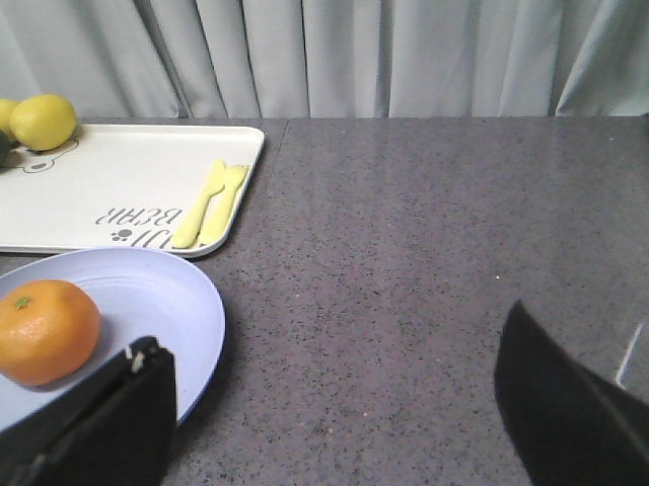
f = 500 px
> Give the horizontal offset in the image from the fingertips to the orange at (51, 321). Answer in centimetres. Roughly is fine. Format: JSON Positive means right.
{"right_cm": -18}
